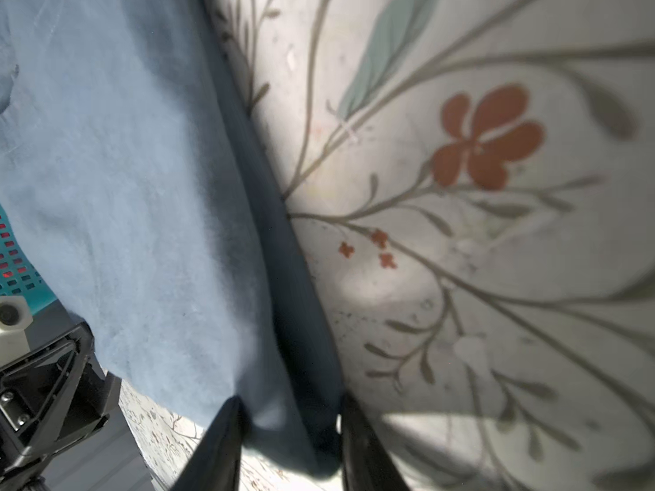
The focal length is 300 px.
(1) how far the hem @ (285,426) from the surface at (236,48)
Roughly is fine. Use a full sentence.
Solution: Measured in 3D, the distance from the hem @ (285,426) to the surface at (236,48) is 4 inches.
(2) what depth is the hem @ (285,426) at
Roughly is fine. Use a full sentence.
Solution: The hem @ (285,426) has a depth from the camera of 3 inches.
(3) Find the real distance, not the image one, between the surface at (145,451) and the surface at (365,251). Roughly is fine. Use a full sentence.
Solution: Going straight from the surface at (145,451) to the surface at (365,251) covers 26 inches.
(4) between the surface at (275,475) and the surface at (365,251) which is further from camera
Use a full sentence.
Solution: Seen from the camera, of the surface at (275,475) and the surface at (365,251) the further one is the surface at (275,475).
